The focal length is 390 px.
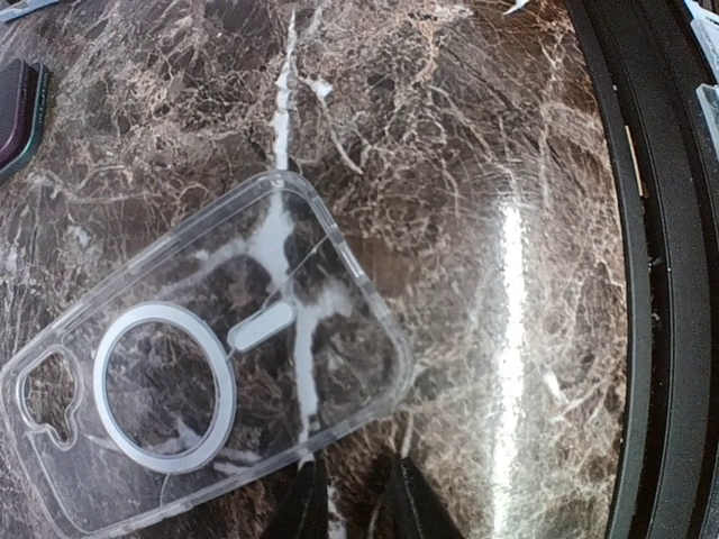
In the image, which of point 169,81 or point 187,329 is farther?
point 169,81

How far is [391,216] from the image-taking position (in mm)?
112

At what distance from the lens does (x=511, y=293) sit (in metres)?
0.104

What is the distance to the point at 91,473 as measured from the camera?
106mm

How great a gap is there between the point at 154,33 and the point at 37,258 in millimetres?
118

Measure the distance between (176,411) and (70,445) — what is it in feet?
0.185

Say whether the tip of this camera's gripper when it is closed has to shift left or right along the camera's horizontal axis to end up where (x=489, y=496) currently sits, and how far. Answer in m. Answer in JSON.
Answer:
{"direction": "right", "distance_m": 0.037}

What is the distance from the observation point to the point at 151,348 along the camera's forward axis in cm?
11.3

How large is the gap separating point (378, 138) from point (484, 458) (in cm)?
10.2

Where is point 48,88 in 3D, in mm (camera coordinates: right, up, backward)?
(-167, 101, -151)

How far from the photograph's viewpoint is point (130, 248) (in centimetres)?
12.1

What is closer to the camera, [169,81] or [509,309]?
[509,309]

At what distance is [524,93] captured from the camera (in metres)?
0.116

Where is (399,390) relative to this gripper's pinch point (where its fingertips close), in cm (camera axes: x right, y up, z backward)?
(1.1, 2.1, -1.0)

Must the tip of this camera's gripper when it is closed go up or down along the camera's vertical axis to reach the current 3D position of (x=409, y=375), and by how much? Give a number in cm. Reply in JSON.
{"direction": "up", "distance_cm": 2.5}

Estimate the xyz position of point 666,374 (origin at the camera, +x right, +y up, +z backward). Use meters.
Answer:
(0.102, -0.034, -0.092)

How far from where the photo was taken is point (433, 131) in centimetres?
11.6

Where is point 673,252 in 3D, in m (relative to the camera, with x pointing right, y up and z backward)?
(0.109, 0.006, -0.099)

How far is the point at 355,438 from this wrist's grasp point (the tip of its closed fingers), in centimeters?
1.1

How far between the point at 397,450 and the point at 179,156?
0.398ft

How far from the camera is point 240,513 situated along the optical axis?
0.326 ft

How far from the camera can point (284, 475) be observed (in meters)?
0.101

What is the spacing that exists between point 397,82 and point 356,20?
3.7cm

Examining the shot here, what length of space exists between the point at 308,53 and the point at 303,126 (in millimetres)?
35

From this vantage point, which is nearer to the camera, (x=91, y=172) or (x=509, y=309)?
(x=509, y=309)
